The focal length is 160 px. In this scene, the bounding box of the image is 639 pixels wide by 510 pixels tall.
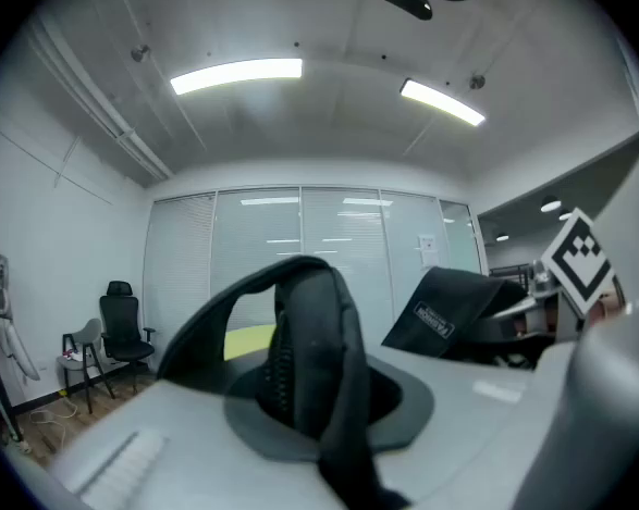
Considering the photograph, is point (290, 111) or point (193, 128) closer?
point (193, 128)

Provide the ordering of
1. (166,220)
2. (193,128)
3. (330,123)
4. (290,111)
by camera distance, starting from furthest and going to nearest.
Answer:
(330,123) > (290,111) > (166,220) > (193,128)

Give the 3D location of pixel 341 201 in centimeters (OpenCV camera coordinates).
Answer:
(29.0, -71.2, 212.0)

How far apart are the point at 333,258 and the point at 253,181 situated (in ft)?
4.85

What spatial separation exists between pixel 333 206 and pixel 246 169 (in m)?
1.32

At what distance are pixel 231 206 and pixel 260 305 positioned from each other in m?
1.29

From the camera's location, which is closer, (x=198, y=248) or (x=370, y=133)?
(x=198, y=248)

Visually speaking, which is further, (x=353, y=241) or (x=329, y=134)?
(x=329, y=134)

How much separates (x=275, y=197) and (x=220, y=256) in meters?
1.00

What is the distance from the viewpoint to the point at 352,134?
2.41 m

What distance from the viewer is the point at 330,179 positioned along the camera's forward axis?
2.16 m

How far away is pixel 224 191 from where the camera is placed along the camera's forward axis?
1.93 meters

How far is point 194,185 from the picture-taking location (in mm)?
1875

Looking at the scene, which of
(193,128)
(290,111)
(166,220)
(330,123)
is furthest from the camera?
(330,123)

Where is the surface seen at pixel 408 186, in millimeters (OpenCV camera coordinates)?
(1442, -1112, 2364)

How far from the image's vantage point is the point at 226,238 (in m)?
1.82

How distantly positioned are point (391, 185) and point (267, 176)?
5.989 ft

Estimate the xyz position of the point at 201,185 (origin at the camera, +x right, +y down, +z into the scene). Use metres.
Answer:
(-1.624, -0.973, 1.891)

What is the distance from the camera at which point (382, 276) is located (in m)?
1.99

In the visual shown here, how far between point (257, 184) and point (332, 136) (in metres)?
1.48

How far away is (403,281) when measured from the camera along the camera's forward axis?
6.653 feet

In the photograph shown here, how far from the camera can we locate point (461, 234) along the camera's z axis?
7.956 ft

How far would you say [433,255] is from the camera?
218.1 cm
